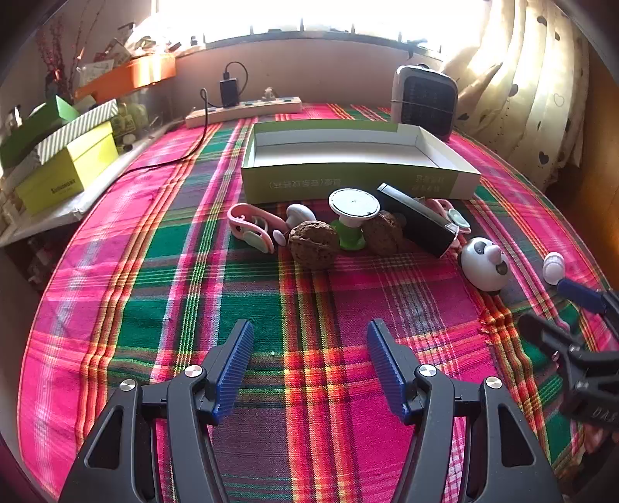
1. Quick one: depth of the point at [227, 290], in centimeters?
14.2 centimeters
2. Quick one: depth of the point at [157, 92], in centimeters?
40.4 centimeters
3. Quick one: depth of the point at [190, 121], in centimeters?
40.0 centimeters
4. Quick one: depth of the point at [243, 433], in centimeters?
8.7 centimeters
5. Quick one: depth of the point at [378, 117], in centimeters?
43.5 centimeters
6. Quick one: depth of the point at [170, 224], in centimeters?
18.5 centimeters
